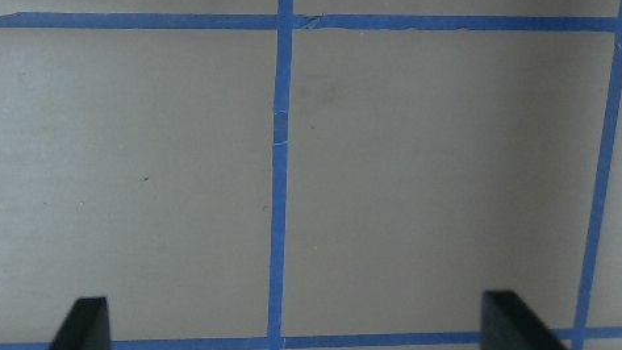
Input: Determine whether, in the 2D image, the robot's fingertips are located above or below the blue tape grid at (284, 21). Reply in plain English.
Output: In the 2D image, the robot's fingertips are below the blue tape grid at (284, 21).
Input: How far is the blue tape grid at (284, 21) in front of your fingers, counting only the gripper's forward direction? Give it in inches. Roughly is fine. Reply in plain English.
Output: In the pointing direction, the distance still to close between the jaws and the blue tape grid at (284, 21) is 11 inches.
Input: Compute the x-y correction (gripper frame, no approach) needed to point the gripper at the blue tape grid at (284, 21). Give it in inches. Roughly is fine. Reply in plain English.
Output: To center the blue tape grid at (284, 21) on the tool axis, the gripper moves 1 inch right and 3 inches up.
